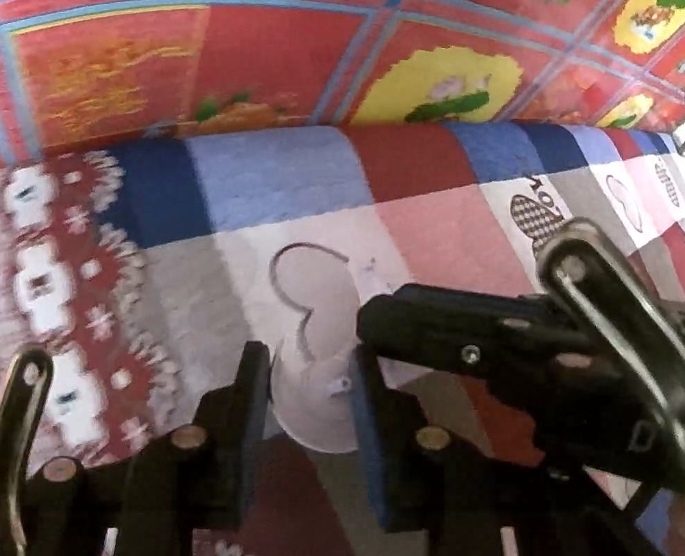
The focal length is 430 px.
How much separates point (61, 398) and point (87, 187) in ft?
0.23

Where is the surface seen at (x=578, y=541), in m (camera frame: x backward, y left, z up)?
(-0.052, -0.040, -0.044)

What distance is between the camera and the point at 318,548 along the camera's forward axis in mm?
114

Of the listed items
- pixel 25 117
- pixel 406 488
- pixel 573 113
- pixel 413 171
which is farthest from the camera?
pixel 573 113

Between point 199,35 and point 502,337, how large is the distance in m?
0.13

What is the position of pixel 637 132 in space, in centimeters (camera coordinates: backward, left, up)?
(-34.5, -31.0, 14.0)

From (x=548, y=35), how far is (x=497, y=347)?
188 mm

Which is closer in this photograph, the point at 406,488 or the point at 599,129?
the point at 406,488

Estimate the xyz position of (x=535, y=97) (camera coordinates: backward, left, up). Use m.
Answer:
(-0.243, -0.130, 0.115)

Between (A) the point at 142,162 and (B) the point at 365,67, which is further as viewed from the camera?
(B) the point at 365,67

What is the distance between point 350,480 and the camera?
0.13 m

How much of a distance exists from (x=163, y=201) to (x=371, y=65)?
104 mm

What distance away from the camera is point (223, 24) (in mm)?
118

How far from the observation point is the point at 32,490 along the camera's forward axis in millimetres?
54

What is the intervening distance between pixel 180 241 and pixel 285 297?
4.0 centimetres

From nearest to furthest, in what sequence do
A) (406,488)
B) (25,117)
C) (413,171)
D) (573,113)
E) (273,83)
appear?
(406,488) → (25,117) → (273,83) → (413,171) → (573,113)

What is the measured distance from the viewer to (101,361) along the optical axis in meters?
0.11

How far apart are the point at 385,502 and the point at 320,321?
8.3cm

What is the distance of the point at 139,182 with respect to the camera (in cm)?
13.3

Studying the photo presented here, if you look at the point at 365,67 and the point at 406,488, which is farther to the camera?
the point at 365,67

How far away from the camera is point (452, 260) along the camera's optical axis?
0.580ft

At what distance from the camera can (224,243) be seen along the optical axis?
139 millimetres

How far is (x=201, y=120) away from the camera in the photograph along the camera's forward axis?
15.8 centimetres
